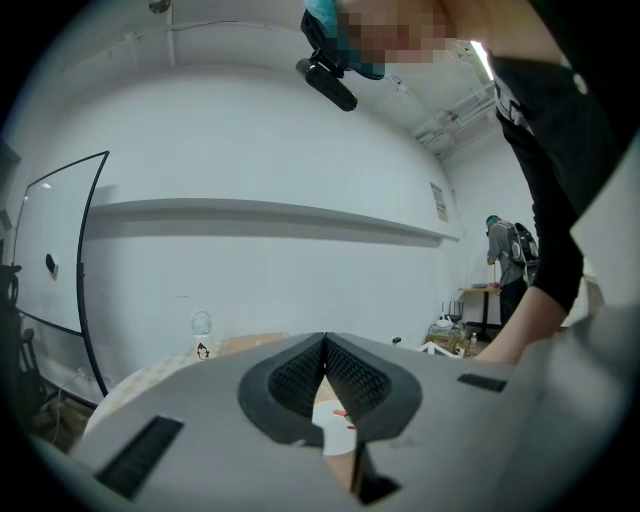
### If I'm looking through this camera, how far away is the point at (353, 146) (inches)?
40.3 in

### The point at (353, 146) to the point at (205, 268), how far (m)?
1.319 m

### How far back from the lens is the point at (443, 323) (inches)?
50.4 in

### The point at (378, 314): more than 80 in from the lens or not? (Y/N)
N

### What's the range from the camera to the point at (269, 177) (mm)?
732 mm

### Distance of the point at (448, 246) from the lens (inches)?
67.8 in

